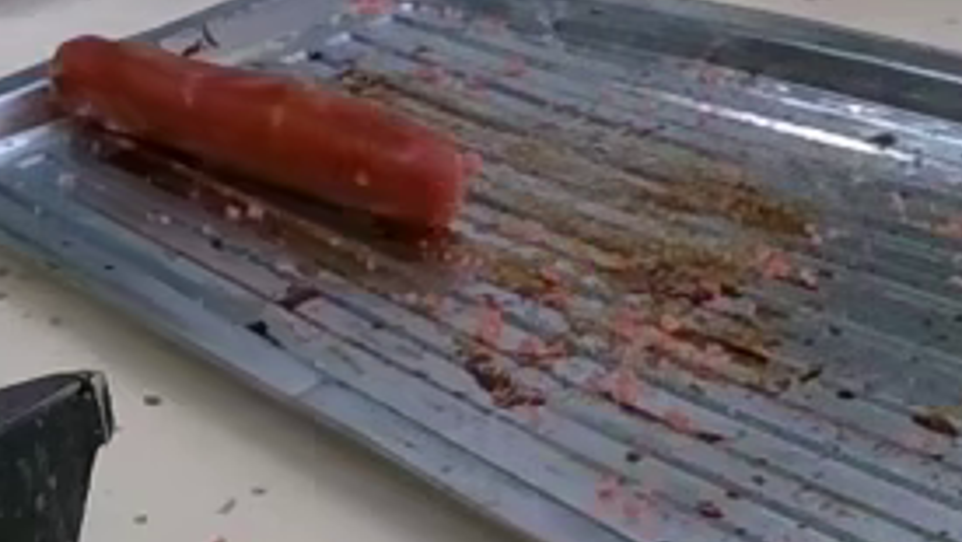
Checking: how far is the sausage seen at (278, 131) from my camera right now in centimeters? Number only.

22.6

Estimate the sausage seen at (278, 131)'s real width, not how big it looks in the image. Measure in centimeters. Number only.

1.6

